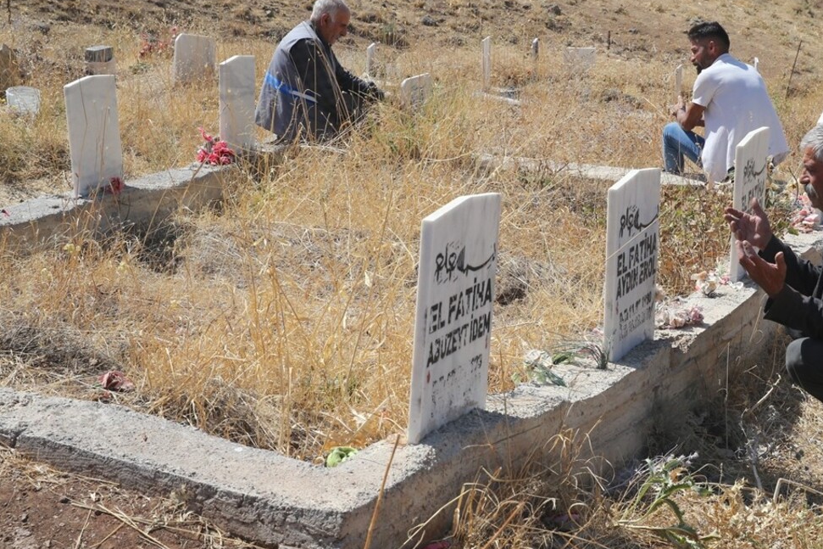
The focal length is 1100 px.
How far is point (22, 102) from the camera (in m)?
9.008
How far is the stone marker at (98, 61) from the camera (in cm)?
1067.2
